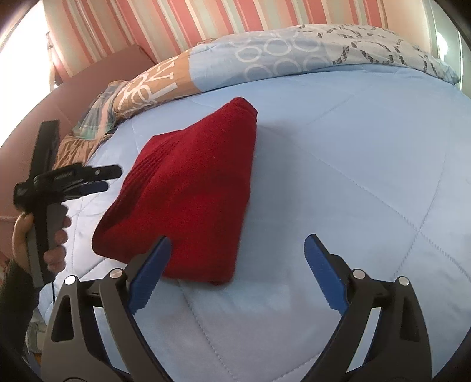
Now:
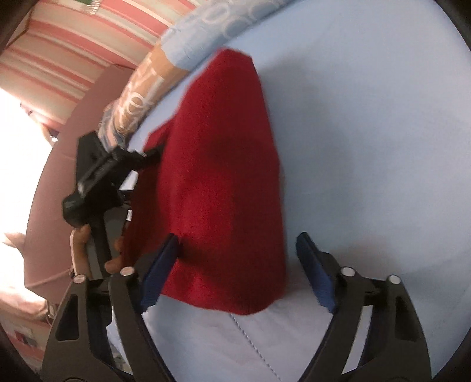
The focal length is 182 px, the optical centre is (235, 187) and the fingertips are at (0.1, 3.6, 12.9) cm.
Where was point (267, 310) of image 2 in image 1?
[214, 293]
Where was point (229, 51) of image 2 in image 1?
[242, 101]
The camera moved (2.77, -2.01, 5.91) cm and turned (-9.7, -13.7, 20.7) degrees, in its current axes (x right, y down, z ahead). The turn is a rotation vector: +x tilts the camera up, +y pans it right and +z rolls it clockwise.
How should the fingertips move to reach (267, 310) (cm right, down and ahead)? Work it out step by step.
In image 1: (214, 293)
Lens distortion: too large to triangulate
Estimated depth ≈ 11.3 cm
Right of the camera ≈ 2.4 cm
Down from the camera ≈ 9.4 cm
From the fingertips = (right, down, depth) − fingertips = (2.4, 9.4, 11.3) − (0.1, 3.6, 12.9) = (2.3, 5.8, -1.6) cm
Is that point where the fingertips would close? no
